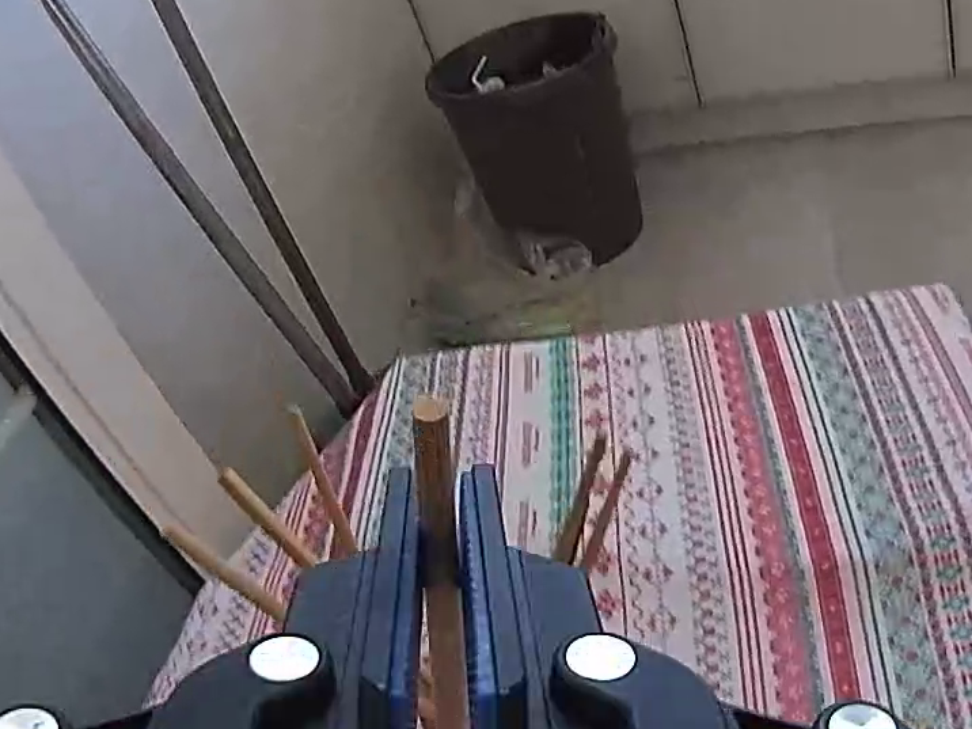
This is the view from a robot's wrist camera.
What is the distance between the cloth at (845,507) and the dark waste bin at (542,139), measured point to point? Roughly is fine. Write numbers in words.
six hundred seventy-three millimetres
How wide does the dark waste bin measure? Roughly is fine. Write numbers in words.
two hundred fifteen millimetres
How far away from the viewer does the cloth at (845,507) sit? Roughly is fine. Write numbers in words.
four hundred twenty-eight millimetres
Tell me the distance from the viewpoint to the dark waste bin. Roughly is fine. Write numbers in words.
one thousand sixteen millimetres
